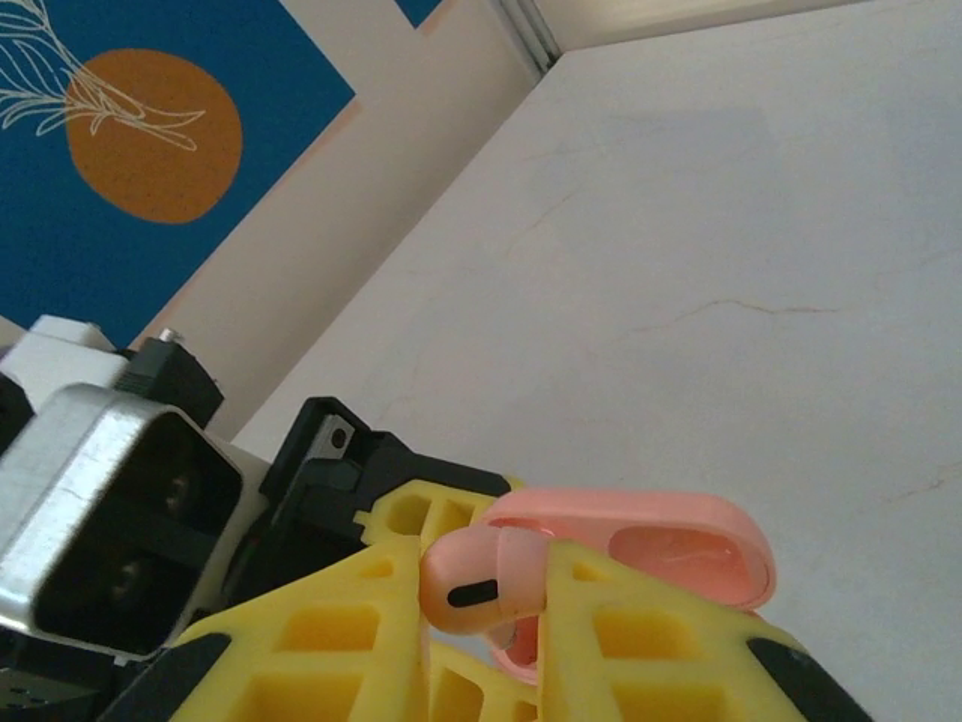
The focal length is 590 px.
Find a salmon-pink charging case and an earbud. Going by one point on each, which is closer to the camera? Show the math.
Salmon-pink charging case: at (696, 542), depth ~ 10.9 cm
Earbud: at (483, 572), depth ~ 8.1 cm
Depths: 8.1 < 10.9
Answer: earbud
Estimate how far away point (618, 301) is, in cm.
42.1
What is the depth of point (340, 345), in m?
0.622
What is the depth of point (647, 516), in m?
0.106
